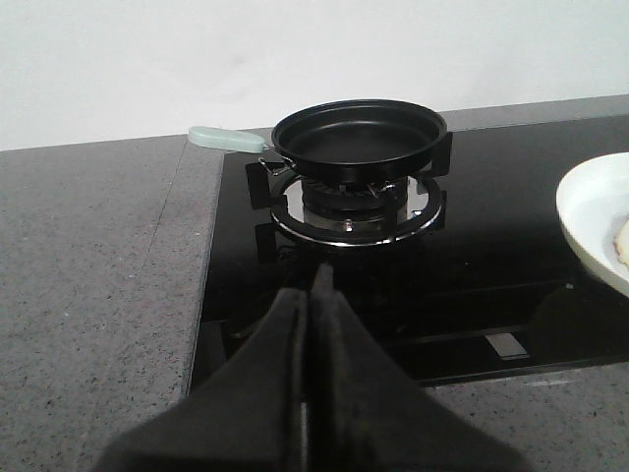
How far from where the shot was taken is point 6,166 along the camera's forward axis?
67.3cm

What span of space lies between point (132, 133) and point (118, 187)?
17.0 centimetres

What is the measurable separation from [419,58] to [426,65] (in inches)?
0.62

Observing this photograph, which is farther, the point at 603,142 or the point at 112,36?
the point at 112,36

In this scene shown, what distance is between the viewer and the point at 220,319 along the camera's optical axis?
372mm

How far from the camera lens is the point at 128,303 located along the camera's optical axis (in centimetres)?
40.0

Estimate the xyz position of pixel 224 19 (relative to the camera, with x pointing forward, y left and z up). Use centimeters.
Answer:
(66.5, 12.5, 26.7)

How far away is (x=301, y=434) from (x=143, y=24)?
68.6 cm

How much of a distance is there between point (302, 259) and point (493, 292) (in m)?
0.16

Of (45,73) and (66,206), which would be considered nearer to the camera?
(66,206)

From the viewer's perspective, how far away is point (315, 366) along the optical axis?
0.10 metres

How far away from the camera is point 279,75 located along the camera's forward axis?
0.71 m

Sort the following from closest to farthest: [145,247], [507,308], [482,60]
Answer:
1. [507,308]
2. [145,247]
3. [482,60]

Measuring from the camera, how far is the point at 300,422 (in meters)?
0.08

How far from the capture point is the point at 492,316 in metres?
0.35

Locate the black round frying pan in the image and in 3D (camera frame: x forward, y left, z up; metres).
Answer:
(360, 134), at (0.525, -0.049, 0.087)

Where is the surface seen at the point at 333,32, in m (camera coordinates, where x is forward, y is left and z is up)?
(0.690, -0.026, 0.258)

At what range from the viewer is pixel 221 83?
2.330 feet
